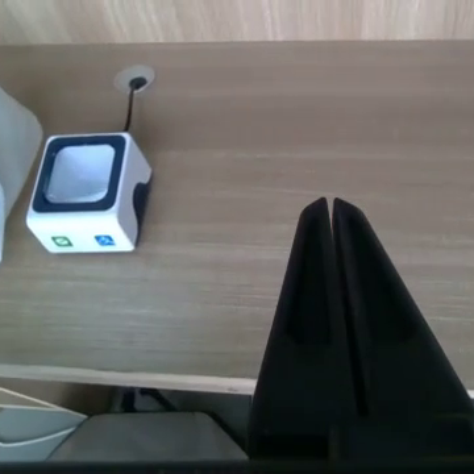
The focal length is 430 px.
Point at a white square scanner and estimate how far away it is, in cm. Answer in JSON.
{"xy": [92, 178], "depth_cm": 43.4}
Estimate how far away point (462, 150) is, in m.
0.504
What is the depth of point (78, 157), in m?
0.445
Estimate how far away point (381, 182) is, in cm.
48.7
